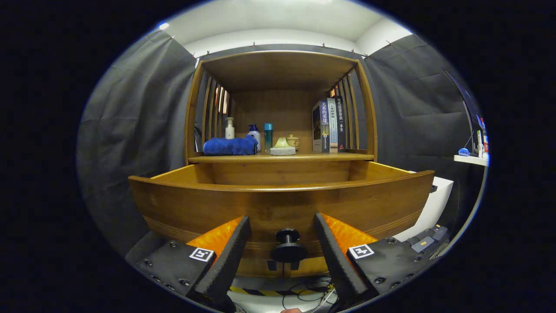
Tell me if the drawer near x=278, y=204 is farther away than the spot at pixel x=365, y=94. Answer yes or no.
no

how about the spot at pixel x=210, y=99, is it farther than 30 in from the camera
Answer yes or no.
no

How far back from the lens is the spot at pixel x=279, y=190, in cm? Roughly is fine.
14 cm

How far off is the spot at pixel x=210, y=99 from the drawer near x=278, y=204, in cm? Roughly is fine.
56 cm

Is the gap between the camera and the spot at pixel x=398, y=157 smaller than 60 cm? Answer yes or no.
no

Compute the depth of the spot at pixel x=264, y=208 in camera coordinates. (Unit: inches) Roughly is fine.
6 in

